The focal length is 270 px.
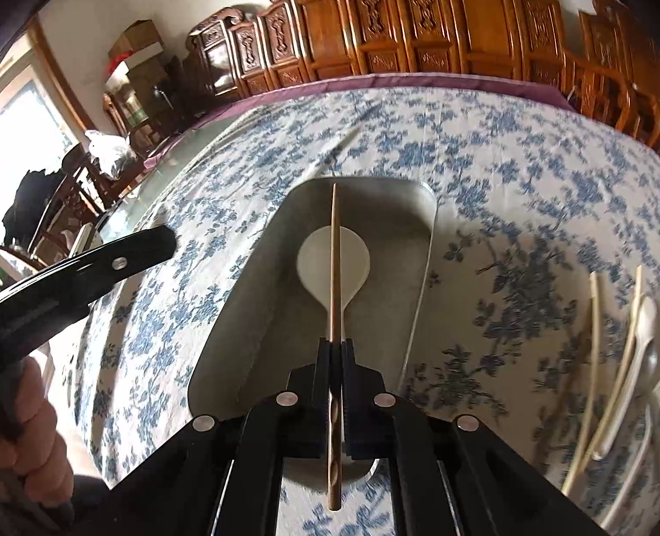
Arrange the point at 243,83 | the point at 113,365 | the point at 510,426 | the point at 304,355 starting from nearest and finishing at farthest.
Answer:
the point at 510,426 → the point at 304,355 → the point at 113,365 → the point at 243,83

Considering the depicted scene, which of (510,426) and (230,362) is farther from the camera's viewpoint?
(230,362)

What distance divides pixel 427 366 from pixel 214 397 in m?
0.143

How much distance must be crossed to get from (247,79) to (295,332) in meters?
1.543

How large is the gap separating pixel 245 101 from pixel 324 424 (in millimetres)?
1523

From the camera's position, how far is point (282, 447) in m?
0.062

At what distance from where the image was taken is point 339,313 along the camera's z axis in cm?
12.8

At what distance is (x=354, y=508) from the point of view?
0.115m

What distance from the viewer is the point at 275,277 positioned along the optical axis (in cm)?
20.8

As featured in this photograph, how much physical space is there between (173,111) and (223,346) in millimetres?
1707

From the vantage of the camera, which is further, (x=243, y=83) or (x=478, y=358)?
(x=243, y=83)

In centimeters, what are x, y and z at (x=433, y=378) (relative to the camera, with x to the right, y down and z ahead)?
(6.7, 7.1, 15.4)

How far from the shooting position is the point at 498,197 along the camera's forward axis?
0.223 m

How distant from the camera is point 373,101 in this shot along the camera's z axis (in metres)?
0.432

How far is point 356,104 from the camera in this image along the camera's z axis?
44.2cm

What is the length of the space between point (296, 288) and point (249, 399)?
0.325 feet

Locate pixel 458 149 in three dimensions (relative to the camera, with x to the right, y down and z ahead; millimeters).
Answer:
(159, -150, 282)

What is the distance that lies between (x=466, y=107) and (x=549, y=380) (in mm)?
424

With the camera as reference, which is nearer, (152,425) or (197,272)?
(152,425)

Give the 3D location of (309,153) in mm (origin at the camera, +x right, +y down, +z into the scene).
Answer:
(-30, -165, 361)

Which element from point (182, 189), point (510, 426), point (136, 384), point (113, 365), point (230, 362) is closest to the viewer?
point (510, 426)

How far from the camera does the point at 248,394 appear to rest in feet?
0.581

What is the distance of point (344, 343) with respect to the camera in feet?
0.370
